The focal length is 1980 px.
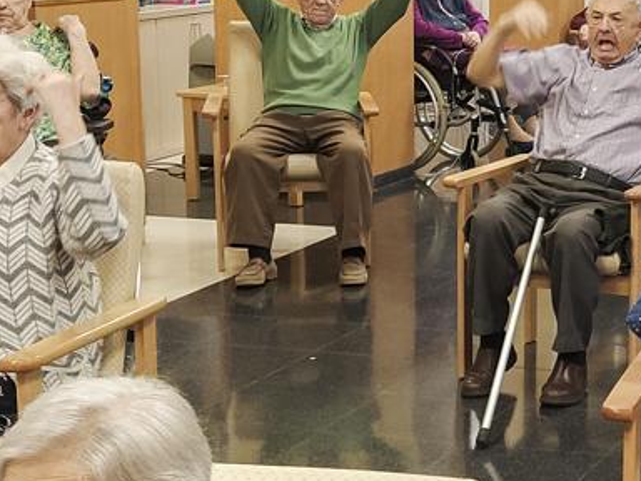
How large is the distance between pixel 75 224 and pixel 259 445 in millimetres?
1402

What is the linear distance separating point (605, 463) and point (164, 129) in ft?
20.2

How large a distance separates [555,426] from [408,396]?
513 millimetres

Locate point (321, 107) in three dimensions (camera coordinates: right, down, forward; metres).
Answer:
(0.00, -0.50, 7.50)

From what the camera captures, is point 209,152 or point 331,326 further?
point 209,152

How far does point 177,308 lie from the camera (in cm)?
682

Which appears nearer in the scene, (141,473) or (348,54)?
(141,473)

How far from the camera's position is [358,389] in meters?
5.70

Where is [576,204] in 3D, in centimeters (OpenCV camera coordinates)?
(74, -10, 572)

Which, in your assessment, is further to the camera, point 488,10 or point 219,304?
point 488,10

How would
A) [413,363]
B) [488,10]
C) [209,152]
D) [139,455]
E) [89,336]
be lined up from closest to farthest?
1. [139,455]
2. [89,336]
3. [413,363]
4. [209,152]
5. [488,10]

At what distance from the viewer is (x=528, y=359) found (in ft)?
19.4

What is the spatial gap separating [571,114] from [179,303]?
65.7 inches

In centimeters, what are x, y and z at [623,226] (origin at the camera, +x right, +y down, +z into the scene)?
(88, -4, 570)

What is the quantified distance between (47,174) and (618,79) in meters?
2.48

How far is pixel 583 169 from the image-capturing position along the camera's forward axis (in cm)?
578

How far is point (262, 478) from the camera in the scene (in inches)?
87.1

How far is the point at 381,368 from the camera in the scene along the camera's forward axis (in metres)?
5.96

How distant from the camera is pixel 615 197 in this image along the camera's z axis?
18.8 feet

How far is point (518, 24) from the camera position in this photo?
228 inches

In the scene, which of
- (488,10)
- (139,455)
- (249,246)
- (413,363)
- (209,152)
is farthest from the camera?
(488,10)

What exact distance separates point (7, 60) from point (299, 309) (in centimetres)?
299

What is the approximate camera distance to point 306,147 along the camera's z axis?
24.4 feet
